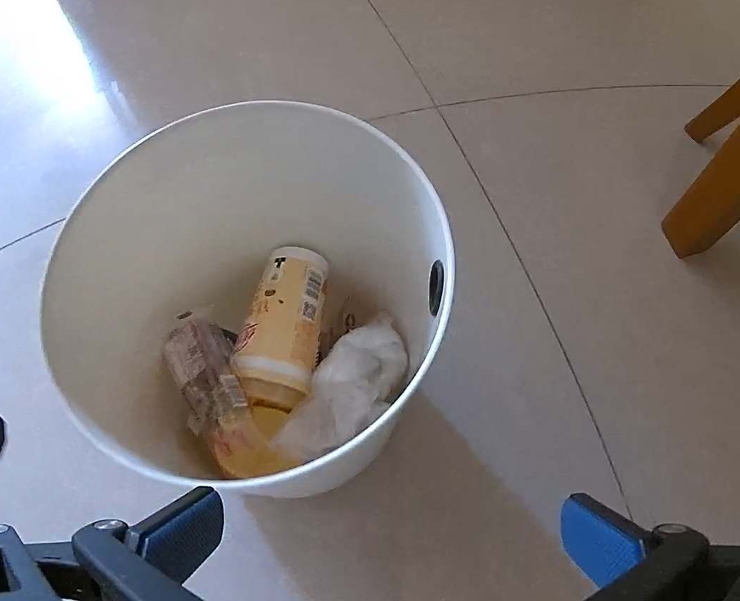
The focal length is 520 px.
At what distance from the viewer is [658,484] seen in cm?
45.9

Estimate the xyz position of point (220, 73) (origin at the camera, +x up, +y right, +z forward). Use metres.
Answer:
(0.346, -0.223, 0.713)

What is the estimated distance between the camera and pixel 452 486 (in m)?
0.465

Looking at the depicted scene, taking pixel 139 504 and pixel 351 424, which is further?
pixel 139 504

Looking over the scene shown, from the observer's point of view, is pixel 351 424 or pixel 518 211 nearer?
pixel 351 424

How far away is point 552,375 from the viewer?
0.511 meters

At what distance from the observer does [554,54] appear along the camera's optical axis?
73.8cm

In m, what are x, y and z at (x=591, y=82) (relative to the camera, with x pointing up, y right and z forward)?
(0.349, 0.333, 0.711)

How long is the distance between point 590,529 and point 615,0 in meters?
1.076

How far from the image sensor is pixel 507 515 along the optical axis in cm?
45.1

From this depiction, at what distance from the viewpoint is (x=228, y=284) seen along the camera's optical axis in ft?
1.436

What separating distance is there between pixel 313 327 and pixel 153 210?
0.158m

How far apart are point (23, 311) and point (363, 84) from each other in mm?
536

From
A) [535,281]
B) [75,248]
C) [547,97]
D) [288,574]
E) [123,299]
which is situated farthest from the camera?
[547,97]

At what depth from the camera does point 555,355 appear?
1.708 ft

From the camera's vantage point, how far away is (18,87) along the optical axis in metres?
0.744

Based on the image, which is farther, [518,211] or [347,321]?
[518,211]

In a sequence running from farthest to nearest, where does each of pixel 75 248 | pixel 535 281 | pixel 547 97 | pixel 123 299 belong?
pixel 547 97 > pixel 535 281 > pixel 123 299 > pixel 75 248

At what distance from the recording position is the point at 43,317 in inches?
10.20

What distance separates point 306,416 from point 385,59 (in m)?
0.564

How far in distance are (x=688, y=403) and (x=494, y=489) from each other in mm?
248

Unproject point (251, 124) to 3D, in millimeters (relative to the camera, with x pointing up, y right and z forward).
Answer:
(118, -78, 330)

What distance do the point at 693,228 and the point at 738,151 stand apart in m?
0.128
